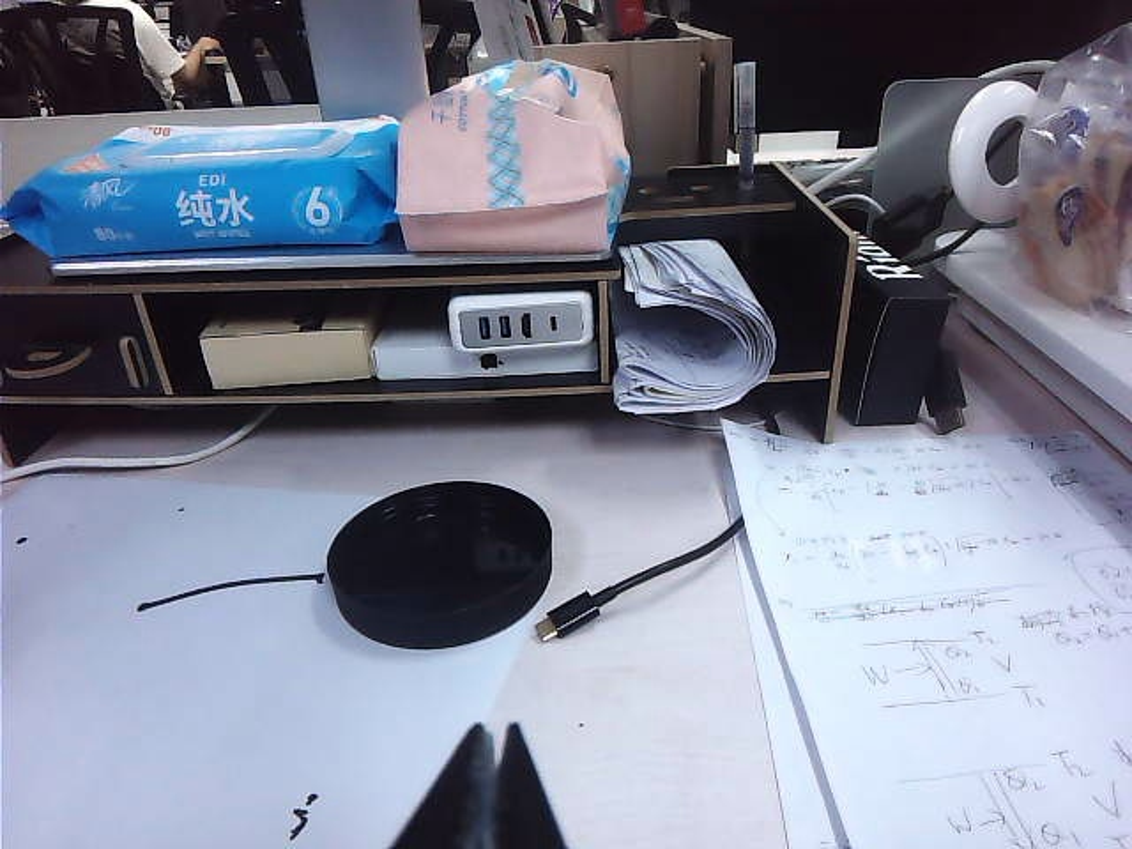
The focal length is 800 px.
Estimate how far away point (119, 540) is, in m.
0.405
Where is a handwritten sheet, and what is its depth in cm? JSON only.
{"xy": [956, 619], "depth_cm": 33.1}
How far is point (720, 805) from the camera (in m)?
0.262
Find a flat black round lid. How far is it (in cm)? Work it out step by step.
Location: (439, 563)
Opposite edges: (330, 581), (550, 550)
Size in pixels = sqrt((550 - 330)^2 + (581 - 550)^2) = 222 px
True size ≈ 9.6 cm
Depth = focal length * true size / size in pixels = 800 * 9.6 / 222 = 34.6 cm
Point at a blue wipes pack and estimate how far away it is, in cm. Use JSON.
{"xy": [204, 186], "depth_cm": 40.9}
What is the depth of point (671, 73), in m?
0.586
